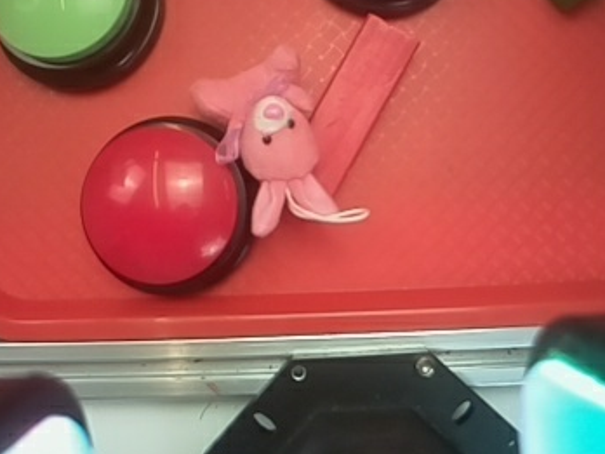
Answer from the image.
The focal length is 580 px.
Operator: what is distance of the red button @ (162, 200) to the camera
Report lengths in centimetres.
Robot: About 25.0 cm.
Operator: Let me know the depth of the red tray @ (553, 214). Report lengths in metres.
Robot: About 0.288 m.
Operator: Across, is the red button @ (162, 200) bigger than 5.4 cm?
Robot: Yes.
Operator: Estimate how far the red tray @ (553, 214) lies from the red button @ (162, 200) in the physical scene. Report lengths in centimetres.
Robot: About 19.1 cm.
